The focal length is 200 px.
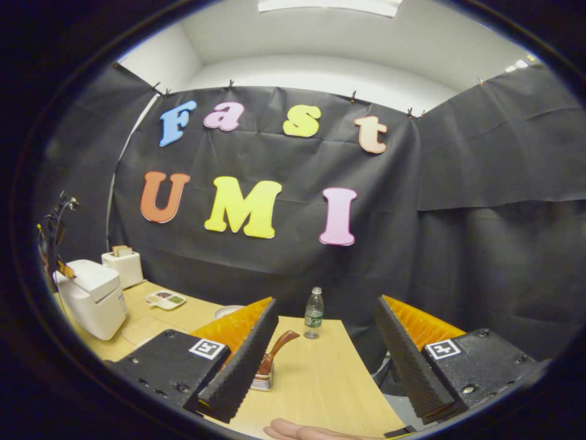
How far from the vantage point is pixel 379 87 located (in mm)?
1103

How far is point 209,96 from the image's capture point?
36.02 inches

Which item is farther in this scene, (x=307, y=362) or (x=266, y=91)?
(x=266, y=91)

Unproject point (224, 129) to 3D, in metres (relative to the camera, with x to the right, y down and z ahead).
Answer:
(-0.395, -0.557, 0.931)

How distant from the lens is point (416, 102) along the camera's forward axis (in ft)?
3.73

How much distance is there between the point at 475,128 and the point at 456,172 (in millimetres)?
285

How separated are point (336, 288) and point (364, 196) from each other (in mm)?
525

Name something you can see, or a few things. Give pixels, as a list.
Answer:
- wooden spoon [268, 357]

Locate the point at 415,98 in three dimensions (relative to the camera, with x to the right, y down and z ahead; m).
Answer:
(0.995, -1.241, 1.143)

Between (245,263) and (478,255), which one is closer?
(478,255)

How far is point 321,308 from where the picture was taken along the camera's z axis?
0.60 meters

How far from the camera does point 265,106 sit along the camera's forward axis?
3.077 feet

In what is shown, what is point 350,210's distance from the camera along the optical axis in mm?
891

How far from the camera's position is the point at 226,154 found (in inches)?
36.90

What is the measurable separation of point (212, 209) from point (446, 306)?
118.6cm

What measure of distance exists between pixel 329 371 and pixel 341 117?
1294 mm

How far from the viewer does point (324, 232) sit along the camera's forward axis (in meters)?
0.88

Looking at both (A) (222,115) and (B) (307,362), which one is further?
(A) (222,115)
